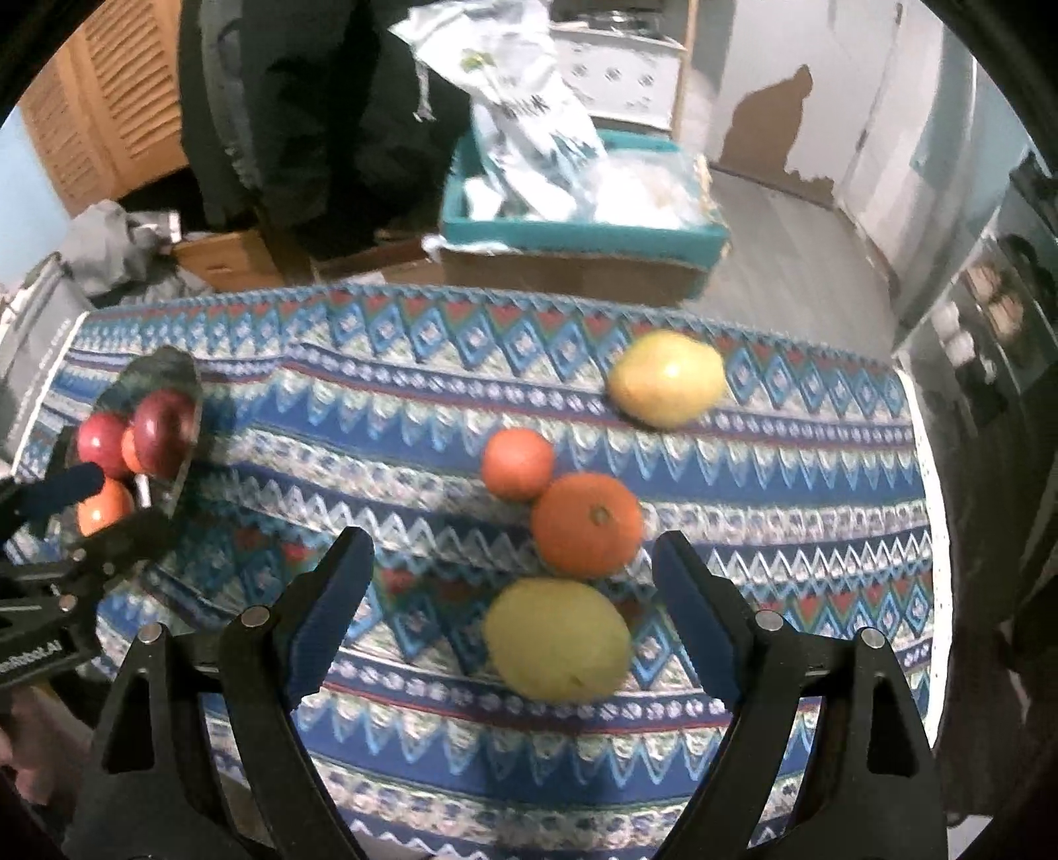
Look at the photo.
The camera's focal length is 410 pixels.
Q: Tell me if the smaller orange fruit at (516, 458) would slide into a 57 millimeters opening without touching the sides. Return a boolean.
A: true
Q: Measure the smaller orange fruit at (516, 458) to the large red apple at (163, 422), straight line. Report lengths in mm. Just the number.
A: 270
